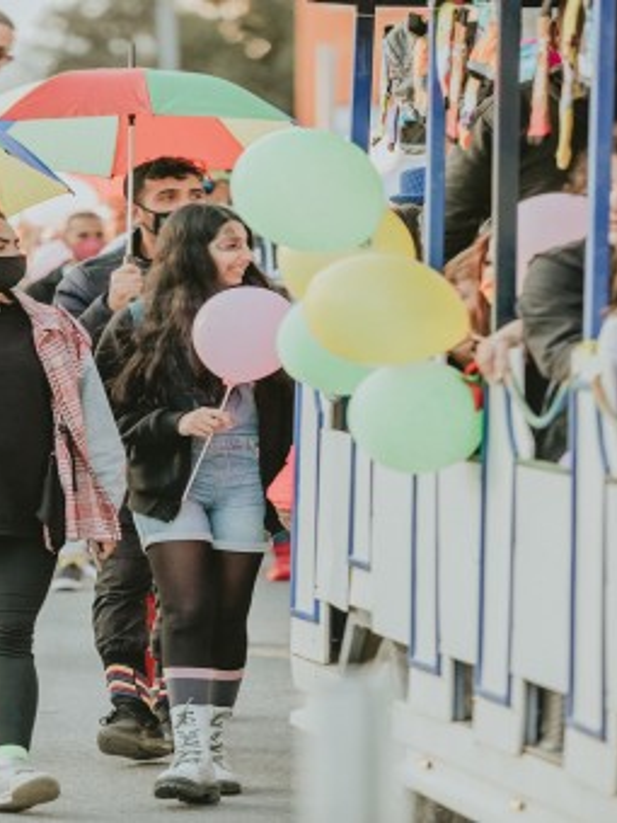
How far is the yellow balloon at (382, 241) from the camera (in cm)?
1385.4
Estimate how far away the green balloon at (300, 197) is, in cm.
1293.2
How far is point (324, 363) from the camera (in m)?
13.199
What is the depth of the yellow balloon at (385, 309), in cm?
1195.3
